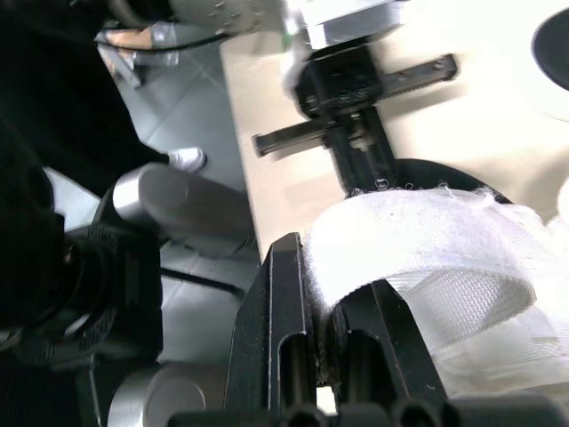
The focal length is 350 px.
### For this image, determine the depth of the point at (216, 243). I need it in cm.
It's about 45.6 cm away.

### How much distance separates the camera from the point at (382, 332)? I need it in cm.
It's roughly 6.2 cm from the lens.

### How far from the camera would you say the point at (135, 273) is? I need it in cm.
34.7 cm, roughly.

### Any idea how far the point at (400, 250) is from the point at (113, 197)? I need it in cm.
Just about 39.8 cm.

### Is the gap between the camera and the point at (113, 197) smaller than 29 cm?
No.

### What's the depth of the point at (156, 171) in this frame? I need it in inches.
16.2 in.

